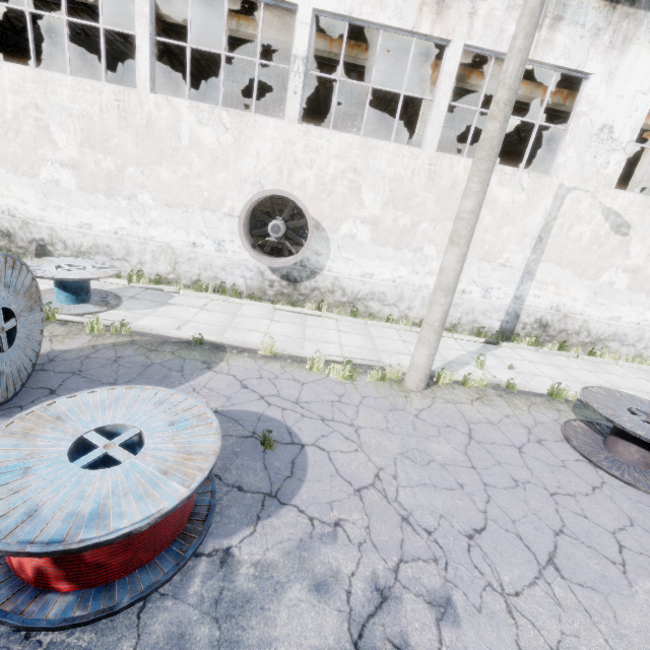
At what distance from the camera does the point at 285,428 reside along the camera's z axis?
17.0ft

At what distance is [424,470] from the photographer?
484 centimetres

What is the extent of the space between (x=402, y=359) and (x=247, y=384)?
427cm

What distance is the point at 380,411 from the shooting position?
608 centimetres

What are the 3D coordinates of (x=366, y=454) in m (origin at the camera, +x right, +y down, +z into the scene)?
(0.63, 1.97, 4.94)

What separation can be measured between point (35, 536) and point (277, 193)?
346 inches

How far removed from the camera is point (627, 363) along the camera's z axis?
11.4 m

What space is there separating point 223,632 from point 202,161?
1041cm

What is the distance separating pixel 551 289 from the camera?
11102mm

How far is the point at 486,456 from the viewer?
5406 millimetres

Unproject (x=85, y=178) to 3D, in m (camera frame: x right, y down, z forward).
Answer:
(-7.09, -4.35, 9.64)

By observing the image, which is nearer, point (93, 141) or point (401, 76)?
point (93, 141)

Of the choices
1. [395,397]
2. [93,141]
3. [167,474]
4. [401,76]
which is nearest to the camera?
[167,474]

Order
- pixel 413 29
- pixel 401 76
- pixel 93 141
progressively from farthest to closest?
pixel 401 76 > pixel 93 141 > pixel 413 29

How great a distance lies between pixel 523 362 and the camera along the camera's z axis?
9984 millimetres

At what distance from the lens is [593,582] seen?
366cm

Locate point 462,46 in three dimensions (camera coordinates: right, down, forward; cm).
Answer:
(368, -745, 869)

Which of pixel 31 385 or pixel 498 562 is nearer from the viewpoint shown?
pixel 498 562

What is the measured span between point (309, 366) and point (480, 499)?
3.95m

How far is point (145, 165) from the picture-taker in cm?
955

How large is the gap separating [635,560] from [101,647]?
19.0 feet

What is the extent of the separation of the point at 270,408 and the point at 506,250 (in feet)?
30.6

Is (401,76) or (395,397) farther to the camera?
(401,76)
